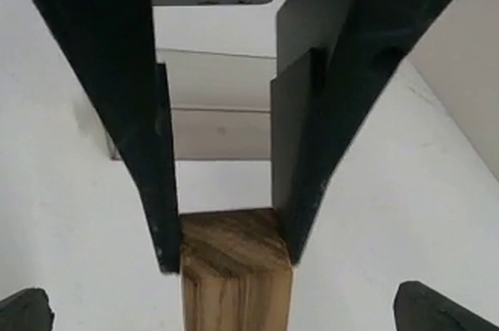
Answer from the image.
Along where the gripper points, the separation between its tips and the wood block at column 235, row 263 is 18 mm.
